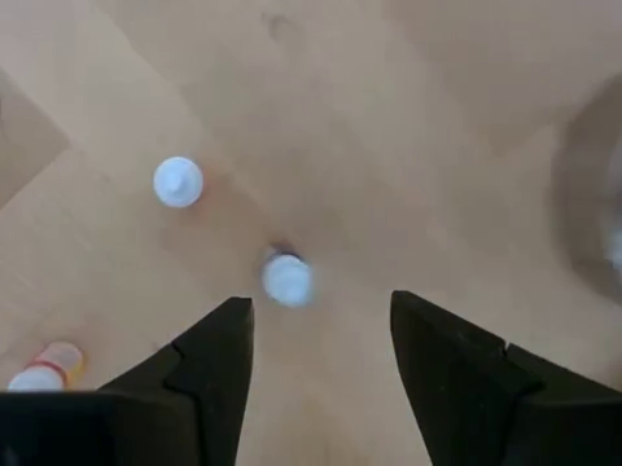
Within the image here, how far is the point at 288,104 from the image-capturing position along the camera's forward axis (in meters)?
0.183

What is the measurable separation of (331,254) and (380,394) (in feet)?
0.254

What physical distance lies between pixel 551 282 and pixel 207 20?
0.207 m

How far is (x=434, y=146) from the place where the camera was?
19.9cm

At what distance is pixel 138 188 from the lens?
0.176 m

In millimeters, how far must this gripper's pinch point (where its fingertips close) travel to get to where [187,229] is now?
95

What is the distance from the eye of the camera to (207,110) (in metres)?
0.177

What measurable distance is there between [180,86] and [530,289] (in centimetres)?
19.5

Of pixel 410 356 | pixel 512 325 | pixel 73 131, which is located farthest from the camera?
pixel 512 325

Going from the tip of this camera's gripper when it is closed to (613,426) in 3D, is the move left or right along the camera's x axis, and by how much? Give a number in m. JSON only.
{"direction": "right", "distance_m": 0.028}

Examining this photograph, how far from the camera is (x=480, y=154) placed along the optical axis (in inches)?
8.02

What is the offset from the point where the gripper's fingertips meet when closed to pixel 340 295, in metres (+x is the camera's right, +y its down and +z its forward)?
(0.010, 0.011, 0.091)

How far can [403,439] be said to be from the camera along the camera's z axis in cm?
22.0

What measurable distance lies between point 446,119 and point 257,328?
5.13 inches

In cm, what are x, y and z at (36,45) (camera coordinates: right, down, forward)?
(-11.0, -7.5, 16.0)

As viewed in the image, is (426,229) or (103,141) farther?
(426,229)

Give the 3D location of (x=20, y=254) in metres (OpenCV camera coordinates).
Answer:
(-0.124, 0.009, 0.170)

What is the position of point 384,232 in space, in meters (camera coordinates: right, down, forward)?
(0.034, 0.000, 0.200)

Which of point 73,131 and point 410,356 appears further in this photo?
point 73,131

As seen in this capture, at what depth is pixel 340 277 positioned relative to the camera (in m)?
0.200

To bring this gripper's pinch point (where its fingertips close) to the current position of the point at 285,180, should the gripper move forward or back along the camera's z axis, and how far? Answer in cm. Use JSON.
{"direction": "forward", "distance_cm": 7.8}

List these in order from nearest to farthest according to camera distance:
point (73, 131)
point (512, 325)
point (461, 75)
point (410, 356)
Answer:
point (410, 356), point (73, 131), point (461, 75), point (512, 325)

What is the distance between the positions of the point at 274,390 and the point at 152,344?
0.062 meters

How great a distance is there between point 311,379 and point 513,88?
0.551 ft

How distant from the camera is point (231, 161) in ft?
0.596

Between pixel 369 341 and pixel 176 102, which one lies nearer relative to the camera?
pixel 176 102

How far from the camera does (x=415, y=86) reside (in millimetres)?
193
